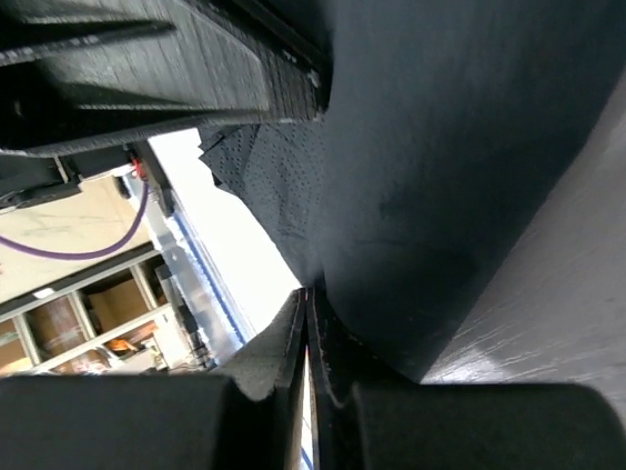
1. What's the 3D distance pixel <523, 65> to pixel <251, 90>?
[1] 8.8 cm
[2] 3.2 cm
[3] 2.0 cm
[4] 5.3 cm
[4]
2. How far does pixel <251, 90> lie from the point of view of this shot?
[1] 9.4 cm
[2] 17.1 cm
[1]
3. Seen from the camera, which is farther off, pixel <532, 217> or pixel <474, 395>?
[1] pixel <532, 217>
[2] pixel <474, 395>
[1]
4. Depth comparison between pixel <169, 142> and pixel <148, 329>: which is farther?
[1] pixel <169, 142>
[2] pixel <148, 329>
[2]
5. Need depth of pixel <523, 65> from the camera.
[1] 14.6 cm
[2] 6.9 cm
[2]
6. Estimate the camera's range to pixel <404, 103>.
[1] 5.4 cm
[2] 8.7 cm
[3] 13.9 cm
[2]
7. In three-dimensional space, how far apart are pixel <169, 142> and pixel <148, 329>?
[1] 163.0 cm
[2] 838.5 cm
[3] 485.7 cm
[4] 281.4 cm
[4]
